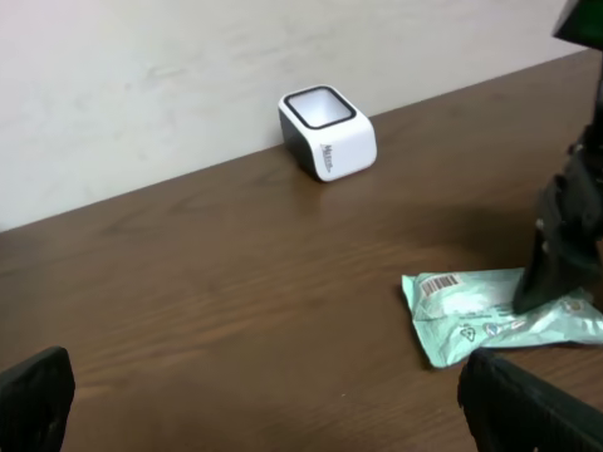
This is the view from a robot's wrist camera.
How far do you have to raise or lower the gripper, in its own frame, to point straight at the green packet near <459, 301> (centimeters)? down: 11cm
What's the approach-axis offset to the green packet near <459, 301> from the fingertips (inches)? roughly 7in
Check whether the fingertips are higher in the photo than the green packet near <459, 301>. no
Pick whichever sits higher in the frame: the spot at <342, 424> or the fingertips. the fingertips
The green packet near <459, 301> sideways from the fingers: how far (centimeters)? right: 14cm
